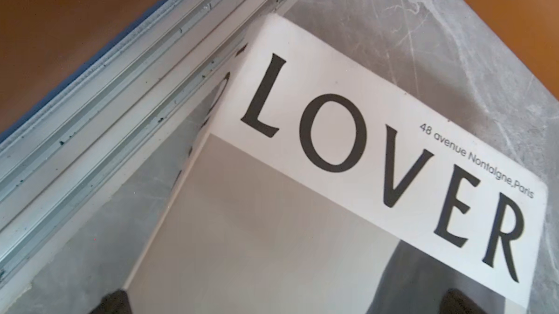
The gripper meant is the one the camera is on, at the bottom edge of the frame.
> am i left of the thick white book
Yes.
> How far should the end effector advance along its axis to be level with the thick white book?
4.7 cm.
